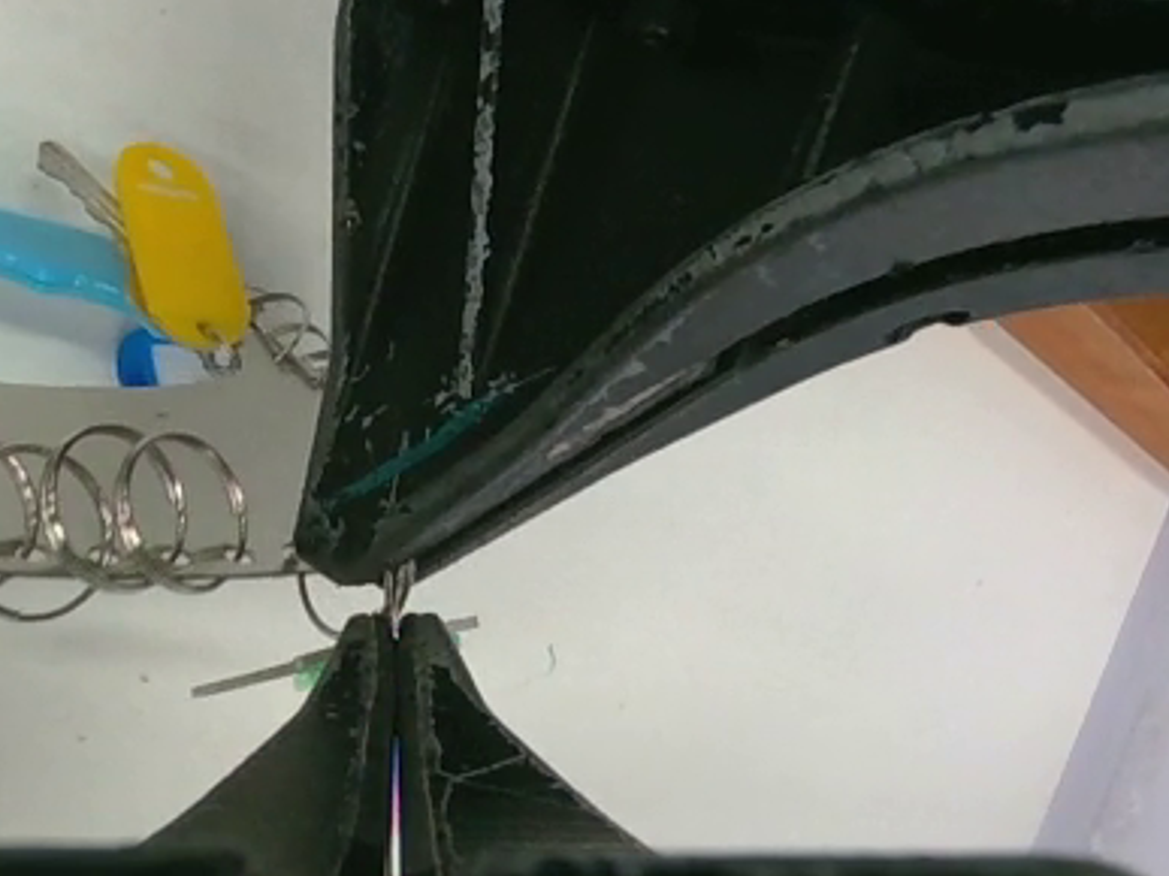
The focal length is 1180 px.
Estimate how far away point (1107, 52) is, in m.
0.082
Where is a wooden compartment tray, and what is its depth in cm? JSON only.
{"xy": [1137, 363], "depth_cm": 44.6}
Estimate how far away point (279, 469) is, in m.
0.298
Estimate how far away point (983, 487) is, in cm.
49.5
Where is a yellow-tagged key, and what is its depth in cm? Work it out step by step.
Position in the image: (182, 243)
Edges: (143, 143), (209, 351)
Apparent span = sqrt((209 - 143)^2 + (351 - 143)^2) = 218 px
Real span ≈ 4.7 cm
Depth = focal length * real span / apparent span = 1180 * 4.7 / 218 = 25.4 cm
